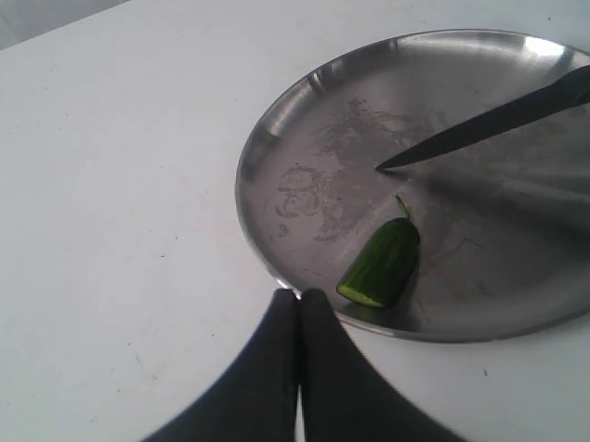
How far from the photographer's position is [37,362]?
26.5 cm

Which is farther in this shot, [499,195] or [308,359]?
[499,195]

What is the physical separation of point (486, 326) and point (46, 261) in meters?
0.28

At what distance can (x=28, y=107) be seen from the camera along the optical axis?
0.48m

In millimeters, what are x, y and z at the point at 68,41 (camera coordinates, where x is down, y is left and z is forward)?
(-232, 293, 586)

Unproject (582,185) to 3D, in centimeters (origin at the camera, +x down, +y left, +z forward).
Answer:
(-1.9, -15.4, 24.8)

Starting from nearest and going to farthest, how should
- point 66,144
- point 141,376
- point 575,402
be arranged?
1. point 575,402
2. point 141,376
3. point 66,144

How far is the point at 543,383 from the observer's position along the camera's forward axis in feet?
0.64

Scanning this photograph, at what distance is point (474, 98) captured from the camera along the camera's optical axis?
31.0 centimetres

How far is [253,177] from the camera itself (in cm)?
30.2

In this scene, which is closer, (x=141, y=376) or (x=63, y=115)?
(x=141, y=376)

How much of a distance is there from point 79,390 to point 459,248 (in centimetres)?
21.2

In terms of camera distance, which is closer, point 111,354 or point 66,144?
point 111,354

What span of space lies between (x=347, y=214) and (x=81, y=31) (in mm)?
515

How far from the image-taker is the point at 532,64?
12.15 inches

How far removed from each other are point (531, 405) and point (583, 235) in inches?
3.57

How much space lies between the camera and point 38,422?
9.46 inches

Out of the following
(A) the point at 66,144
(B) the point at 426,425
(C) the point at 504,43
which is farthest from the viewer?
(A) the point at 66,144

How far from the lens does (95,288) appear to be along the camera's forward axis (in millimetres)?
291

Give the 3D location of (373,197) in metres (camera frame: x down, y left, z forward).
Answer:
(-0.014, -0.048, 0.278)

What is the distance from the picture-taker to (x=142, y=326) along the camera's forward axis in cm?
26.4

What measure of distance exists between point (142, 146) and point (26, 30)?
0.40 m

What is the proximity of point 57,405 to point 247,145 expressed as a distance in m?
0.18
